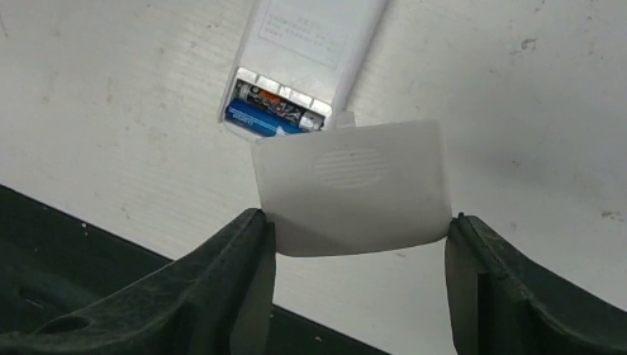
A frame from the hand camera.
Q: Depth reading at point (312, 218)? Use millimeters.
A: 143
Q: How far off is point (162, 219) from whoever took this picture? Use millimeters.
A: 308
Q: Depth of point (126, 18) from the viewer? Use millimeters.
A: 278
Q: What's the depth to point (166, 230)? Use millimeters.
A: 309
